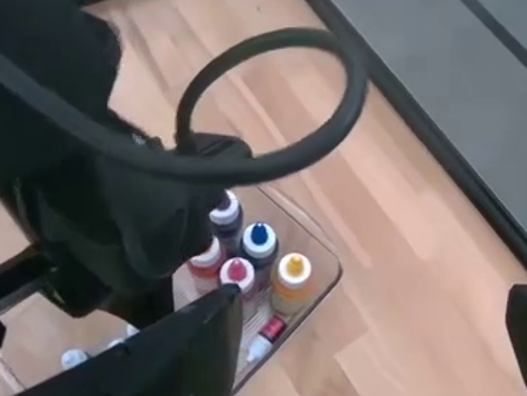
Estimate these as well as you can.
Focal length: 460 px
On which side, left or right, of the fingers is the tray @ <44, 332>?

Easy: left.

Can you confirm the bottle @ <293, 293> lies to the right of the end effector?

no

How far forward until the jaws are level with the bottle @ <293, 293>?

Approx. 26.4 cm.

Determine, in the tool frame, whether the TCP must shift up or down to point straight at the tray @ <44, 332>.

Move down.

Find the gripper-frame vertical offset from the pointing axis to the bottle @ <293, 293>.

Move the gripper 13.4 cm down.

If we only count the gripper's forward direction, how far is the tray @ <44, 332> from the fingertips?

The tray @ <44, 332> is 26.6 cm ahead.

